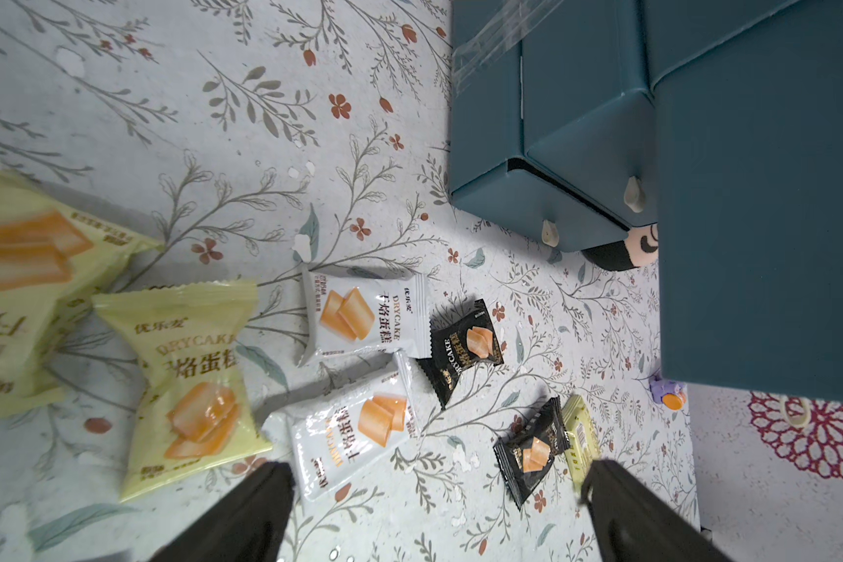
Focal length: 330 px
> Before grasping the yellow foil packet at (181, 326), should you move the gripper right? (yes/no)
No.
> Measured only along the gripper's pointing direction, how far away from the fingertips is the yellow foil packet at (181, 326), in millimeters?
Roughly 50 mm.
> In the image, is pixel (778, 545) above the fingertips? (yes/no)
No.
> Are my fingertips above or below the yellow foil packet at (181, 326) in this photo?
In the photo, the fingertips are below the yellow foil packet at (181, 326).
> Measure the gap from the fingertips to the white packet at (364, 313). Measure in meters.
Around 0.121 m to the white packet at (364, 313).
